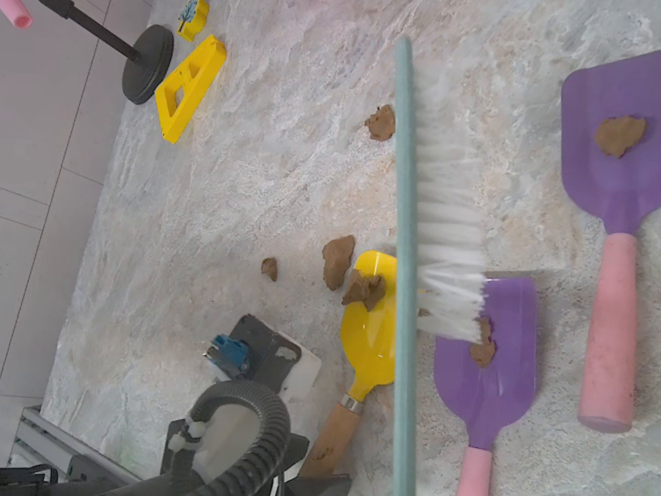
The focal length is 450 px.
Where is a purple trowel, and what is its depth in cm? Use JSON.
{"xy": [648, 87], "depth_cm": 25.5}
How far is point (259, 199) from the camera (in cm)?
46.1
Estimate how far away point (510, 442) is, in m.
0.28
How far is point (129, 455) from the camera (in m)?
0.50
